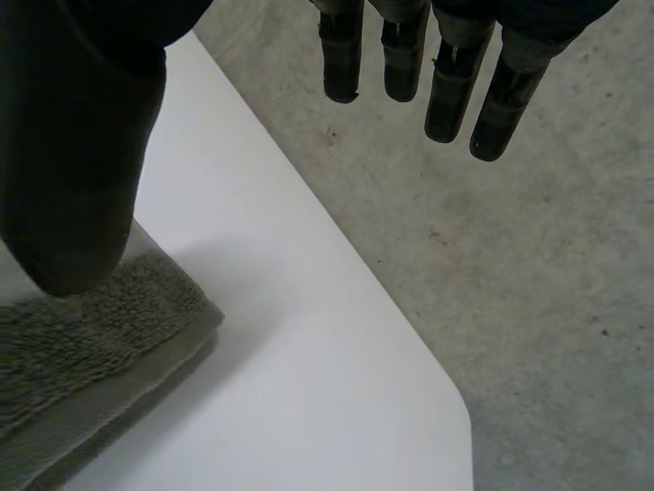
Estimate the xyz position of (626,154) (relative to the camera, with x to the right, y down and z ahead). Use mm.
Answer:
(359, -103, 472)

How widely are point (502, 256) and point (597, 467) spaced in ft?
1.095

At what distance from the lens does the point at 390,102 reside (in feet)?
1.781

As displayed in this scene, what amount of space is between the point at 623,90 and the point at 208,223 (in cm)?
48.7

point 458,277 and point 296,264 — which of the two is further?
point 458,277

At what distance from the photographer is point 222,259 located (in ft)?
1.171

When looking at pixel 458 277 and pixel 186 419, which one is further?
pixel 458 277

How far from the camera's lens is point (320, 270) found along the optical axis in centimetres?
48.0

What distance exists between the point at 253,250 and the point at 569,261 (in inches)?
15.90

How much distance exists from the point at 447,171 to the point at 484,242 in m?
0.110

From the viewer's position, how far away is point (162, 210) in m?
0.336

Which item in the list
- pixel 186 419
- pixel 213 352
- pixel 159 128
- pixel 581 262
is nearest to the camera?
pixel 186 419

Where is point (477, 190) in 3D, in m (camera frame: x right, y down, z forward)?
(0.204, -0.068, 0.532)

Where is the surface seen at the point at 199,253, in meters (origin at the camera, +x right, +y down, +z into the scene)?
(-0.105, 0.009, 0.341)

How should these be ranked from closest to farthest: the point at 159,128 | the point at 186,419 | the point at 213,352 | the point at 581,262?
the point at 186,419, the point at 213,352, the point at 159,128, the point at 581,262

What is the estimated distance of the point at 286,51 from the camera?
574 mm

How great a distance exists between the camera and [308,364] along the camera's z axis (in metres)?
0.346

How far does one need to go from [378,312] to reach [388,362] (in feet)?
0.272

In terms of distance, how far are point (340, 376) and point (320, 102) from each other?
381 mm

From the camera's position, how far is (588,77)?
0.468 m

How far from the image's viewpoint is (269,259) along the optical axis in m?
0.411

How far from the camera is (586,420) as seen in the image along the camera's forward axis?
553mm

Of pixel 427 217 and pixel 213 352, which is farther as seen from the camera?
pixel 427 217
